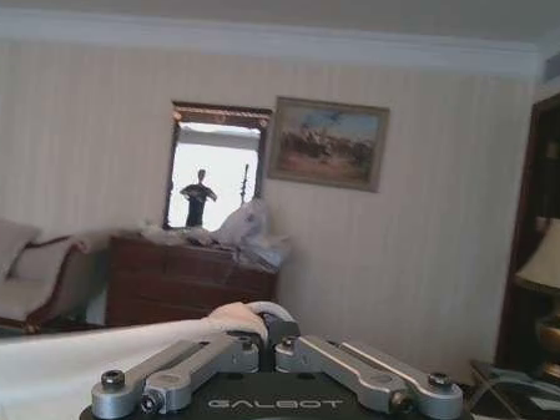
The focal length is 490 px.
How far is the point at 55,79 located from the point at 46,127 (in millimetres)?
391

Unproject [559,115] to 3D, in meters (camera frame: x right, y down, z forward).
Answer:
(1.808, -0.617, 3.351)

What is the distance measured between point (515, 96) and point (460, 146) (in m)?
0.495

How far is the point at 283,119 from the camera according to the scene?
3.630 m

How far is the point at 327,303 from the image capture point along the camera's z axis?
365.7 cm

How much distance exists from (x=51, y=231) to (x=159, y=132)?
1183mm

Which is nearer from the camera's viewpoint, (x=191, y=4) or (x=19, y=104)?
(x=191, y=4)

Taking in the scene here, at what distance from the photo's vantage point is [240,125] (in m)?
3.608

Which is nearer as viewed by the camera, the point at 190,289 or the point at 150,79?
the point at 190,289

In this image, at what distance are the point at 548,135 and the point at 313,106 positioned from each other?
5.140 ft

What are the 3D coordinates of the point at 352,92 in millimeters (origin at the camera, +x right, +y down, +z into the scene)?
(516, -849, 3615)

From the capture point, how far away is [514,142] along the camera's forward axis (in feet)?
11.669

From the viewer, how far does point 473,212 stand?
11.756ft

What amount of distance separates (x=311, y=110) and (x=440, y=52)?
0.983 meters

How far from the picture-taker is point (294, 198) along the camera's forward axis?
3.654 m

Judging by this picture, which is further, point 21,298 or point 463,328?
point 463,328

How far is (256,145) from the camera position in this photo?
362.0 cm

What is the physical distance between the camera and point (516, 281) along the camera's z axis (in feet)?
7.818

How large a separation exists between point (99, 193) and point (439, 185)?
2.553 meters

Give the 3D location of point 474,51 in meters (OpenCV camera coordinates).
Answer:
(1.352, -1.109, 3.560)

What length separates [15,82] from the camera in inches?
148.22
